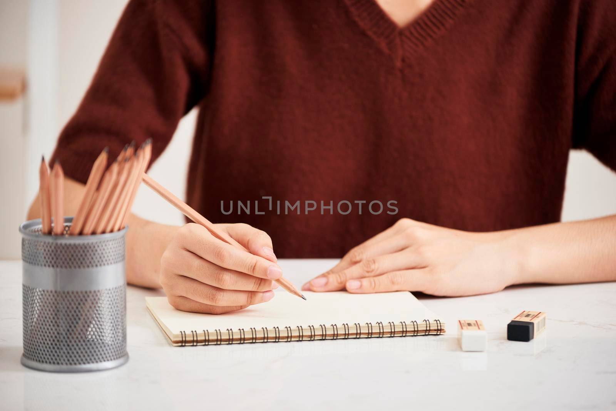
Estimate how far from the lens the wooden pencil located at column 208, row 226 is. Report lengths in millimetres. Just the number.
774
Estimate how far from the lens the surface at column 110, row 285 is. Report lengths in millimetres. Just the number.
664
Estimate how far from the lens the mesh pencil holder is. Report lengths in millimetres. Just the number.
653
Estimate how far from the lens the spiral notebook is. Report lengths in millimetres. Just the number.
765
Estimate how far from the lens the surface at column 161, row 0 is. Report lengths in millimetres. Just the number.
1140
